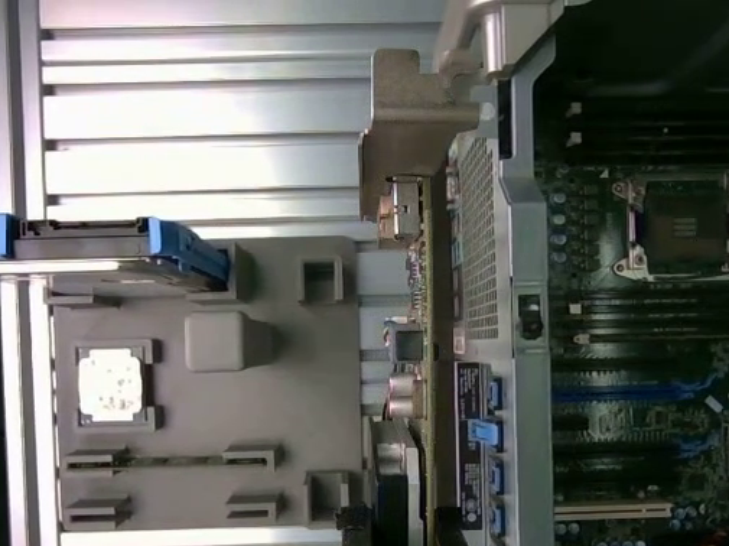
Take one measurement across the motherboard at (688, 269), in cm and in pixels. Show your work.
Actual size ≈ 30.3 cm
Edge pixels: (685, 102), (693, 530)
Size in pixels = √((693 - 685)² + (530 - 102)²) = 428 px
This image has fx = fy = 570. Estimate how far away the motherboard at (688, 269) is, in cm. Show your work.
Depth = focal length · actual size / size in pixels = 570 · 30.3 / 428 = 40.4 cm
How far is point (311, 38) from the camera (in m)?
0.412
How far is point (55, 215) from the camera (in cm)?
41.4
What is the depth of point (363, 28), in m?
0.412
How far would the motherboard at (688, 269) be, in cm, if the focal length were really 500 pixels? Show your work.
Depth = focal length · actual size / size in pixels = 500 · 30.3 / 428 = 35.4 cm
